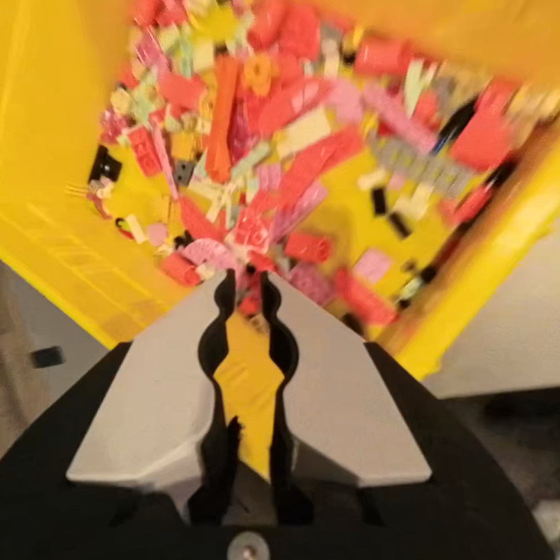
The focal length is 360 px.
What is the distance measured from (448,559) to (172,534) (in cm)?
4.1

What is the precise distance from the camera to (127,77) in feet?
0.88

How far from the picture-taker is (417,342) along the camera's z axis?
17.5 centimetres

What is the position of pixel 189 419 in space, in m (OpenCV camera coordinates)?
(-0.019, 0.029, 0.071)

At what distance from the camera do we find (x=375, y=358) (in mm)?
92

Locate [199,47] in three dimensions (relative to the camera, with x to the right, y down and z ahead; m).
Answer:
(-0.055, -0.151, 0.247)

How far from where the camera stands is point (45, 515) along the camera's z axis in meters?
0.05

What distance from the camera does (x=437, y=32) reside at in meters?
0.18

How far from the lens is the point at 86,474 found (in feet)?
0.19

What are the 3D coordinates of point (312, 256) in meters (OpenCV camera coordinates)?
(0.019, -0.013, 0.225)

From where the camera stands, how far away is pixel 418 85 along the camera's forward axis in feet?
0.66

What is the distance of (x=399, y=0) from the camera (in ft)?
0.58

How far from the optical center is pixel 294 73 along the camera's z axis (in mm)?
223
